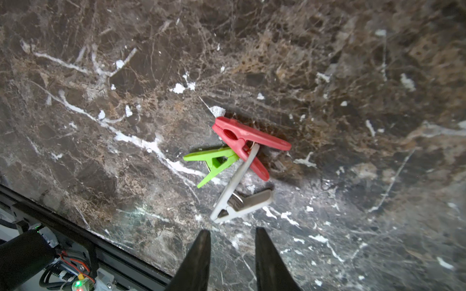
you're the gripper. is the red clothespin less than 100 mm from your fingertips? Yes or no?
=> yes
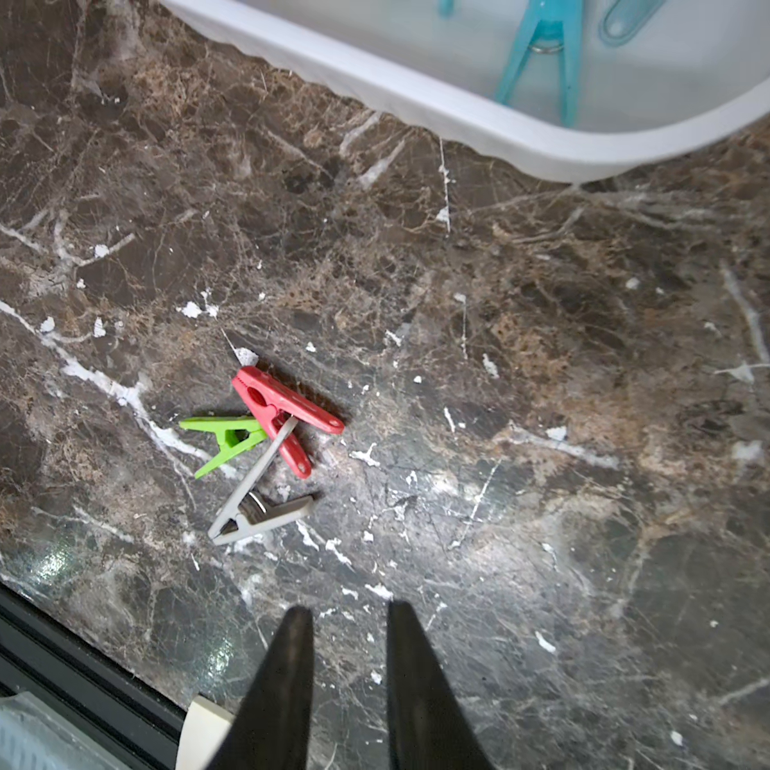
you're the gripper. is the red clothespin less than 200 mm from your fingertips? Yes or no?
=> yes
